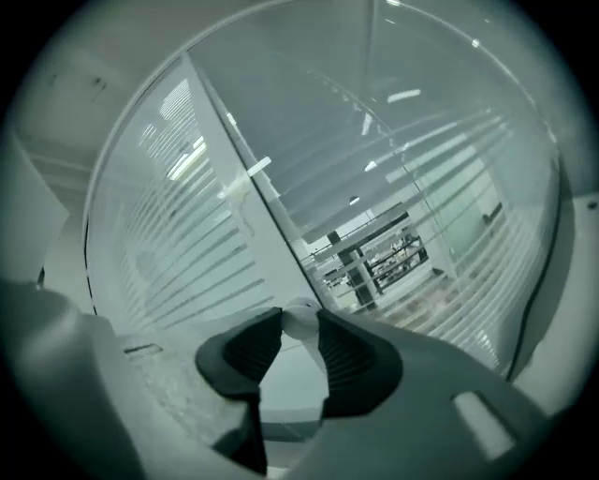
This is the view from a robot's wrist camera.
Say which is more distant from the camera: the spot at pixel column 338, row 227 or the spot at pixel column 183, row 155.
A: the spot at pixel column 183, row 155
B: the spot at pixel column 338, row 227
-> A: the spot at pixel column 183, row 155
need distance the small white knob at pixel column 300, row 317 to the spot at pixel column 338, row 227
A: 2.2 cm
B: 8.2 cm
C: 4.2 cm
-> B: 8.2 cm
Where along the depth axis is the small white knob at pixel column 300, row 317, counting from the camera?
A: 16.3 cm
B: 6.2 cm
C: 10.0 cm
D: 3.8 cm
-> C: 10.0 cm
